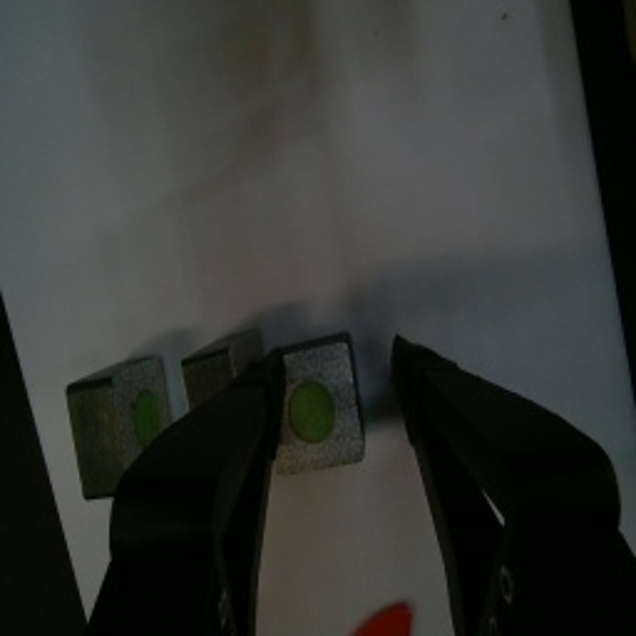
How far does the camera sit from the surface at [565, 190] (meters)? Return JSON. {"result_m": 0.150}
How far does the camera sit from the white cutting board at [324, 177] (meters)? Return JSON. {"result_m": 0.162}
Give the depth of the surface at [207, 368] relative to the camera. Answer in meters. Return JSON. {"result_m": 0.143}
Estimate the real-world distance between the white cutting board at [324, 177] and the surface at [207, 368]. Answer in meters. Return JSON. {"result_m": 0.075}
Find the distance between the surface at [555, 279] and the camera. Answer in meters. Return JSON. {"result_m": 0.153}
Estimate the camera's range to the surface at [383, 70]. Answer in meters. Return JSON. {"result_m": 0.155}
